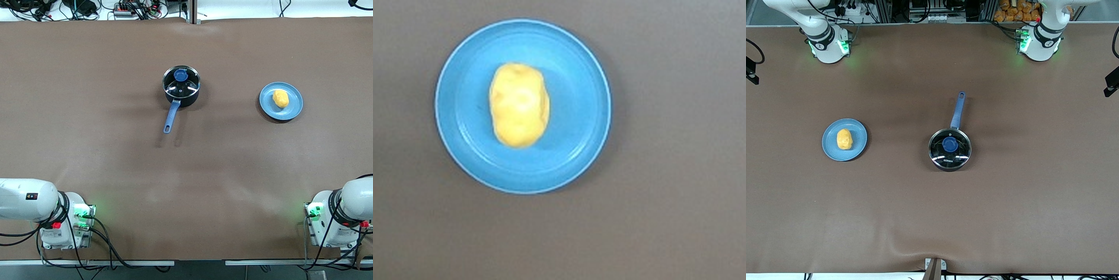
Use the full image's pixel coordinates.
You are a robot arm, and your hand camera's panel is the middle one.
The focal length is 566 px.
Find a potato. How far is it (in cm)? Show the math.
Position in the image: (519, 104)
Opposite edges: (519, 63), (519, 148)
Span in pixels = 148 − 63 = 85 px
Real span ≈ 9.2 cm
Distance from the camera = focal length × real span / span in pixels = 566 × 9.2 / 85 = 61.3 cm
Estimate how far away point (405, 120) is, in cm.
66.5
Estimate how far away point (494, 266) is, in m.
0.69
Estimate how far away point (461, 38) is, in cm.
64.9
